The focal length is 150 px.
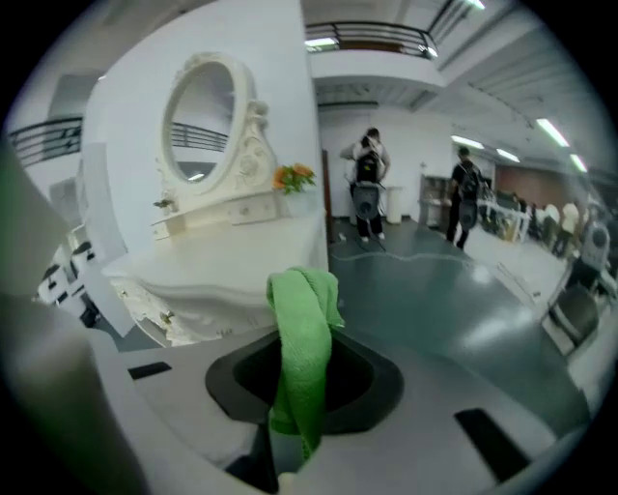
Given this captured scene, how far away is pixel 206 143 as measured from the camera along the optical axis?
454 millimetres

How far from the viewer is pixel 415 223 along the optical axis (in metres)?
2.511

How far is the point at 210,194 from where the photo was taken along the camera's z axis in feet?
1.680

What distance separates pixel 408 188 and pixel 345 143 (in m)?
1.632

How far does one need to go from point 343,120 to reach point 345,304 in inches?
123.03

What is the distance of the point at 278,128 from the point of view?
1.278 ft

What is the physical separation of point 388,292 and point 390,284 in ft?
0.343

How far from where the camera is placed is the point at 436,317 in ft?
2.450

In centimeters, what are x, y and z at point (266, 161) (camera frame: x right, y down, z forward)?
(-14.0, -29.7, 42.7)

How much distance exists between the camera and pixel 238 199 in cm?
37.7

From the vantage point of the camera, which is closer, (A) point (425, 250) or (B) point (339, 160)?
(A) point (425, 250)

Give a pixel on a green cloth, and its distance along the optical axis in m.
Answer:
[303, 334], 0.077 m

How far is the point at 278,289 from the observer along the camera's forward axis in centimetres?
9.5

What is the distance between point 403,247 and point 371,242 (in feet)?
1.414

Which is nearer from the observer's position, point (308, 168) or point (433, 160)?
point (308, 168)

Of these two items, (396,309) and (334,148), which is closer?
(396,309)

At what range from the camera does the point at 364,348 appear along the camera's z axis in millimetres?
67

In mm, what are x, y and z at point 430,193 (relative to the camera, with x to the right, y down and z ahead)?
(2674, -1283, 2552)
